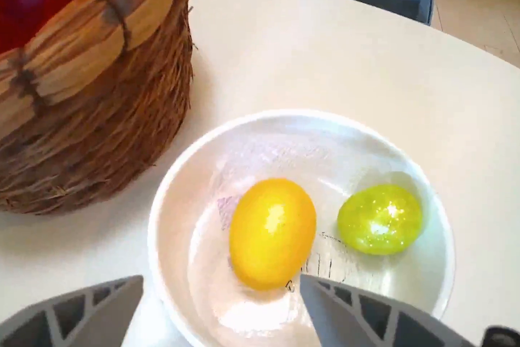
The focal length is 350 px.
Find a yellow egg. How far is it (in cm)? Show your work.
Pixel: (274, 222)
Edge pixels: (254, 288), (288, 180)
Size in pixels = sqrt((288 - 254)**2 + (288 - 180)**2) = 113 px
Physical size ~ 5.4 cm
Distance from the camera = focal length * physical size / size in pixels = 350 * 5.4 / 113 = 16.7 cm
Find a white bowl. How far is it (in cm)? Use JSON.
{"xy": [254, 334], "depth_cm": 17.1}
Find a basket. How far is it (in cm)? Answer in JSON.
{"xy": [49, 127], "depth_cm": 14.6}
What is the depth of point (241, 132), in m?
0.192
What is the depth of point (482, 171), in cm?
22.6
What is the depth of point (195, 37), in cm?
32.0
